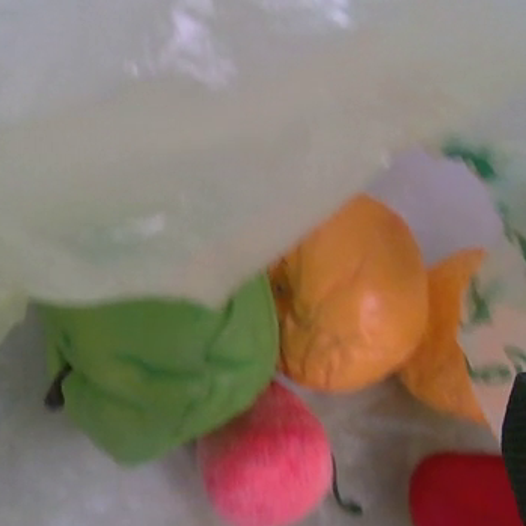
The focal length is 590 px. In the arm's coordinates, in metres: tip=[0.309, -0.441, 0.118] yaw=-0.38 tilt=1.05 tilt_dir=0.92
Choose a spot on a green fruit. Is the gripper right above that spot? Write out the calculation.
Green fruit: pixel (157, 368)
Spot straight below the gripper: (139, 451)
Error right in the image ~ -0.002 m
Error up in the image ~ 0.016 m
Image right, in the arm's axes = (cos(yaw), sin(yaw)) = (cos(-0.38), sin(-0.38)) = (0.929, -0.371)
Image up, in the arm's axes = (-sin(yaw), cos(yaw)) = (0.371, 0.929)
Move = error right * image right + error up * image up = -0.002 * (0.929, -0.371) + 0.016 * (0.371, 0.929) = (0.004, 0.016) m
Target = tip + move = (0.309, -0.441) + (0.004, 0.016) = (0.313, -0.425) m
Length of the move = sqrt(0.004**2 + 0.016**2) = 0.016 m
Lined up (within 0.02 m)? 0.016 < 0.02, so yes
